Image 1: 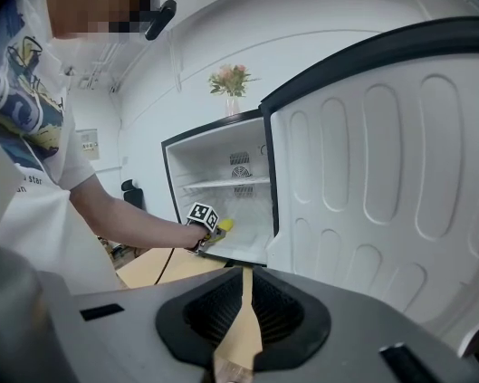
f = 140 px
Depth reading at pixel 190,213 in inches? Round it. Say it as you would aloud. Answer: seventeen inches
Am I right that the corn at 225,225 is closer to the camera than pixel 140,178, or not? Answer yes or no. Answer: yes
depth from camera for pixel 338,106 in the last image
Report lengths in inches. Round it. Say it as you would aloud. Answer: five inches
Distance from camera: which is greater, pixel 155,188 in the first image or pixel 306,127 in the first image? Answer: pixel 155,188 in the first image
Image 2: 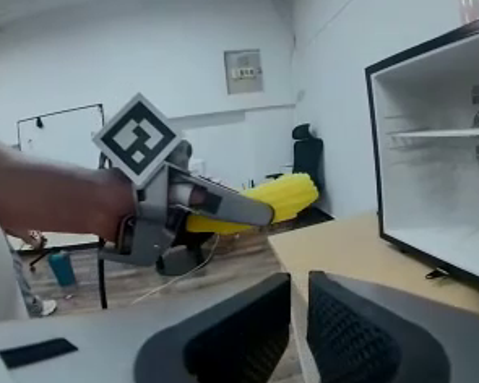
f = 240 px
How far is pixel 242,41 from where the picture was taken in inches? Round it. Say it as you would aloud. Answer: one hundred eight inches
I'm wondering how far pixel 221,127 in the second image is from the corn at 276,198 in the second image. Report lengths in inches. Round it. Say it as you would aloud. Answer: one hundred ten inches
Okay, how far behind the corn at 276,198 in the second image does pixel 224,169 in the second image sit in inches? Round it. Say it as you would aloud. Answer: one hundred nine inches
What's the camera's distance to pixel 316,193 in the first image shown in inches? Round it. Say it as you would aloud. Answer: seven inches
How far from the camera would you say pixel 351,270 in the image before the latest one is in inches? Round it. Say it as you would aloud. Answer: six inches
